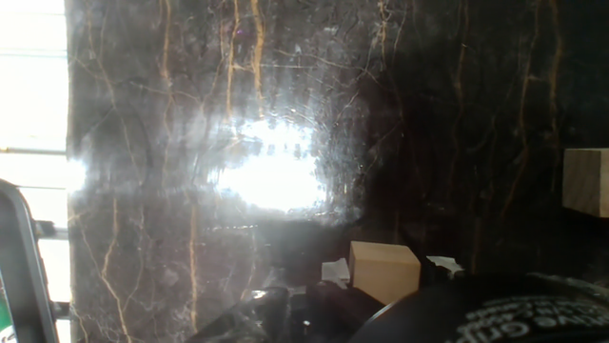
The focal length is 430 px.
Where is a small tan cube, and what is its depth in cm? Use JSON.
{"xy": [383, 263], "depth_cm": 19.1}
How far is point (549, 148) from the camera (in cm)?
21.7
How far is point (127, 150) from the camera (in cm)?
22.3
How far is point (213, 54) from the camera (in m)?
0.22
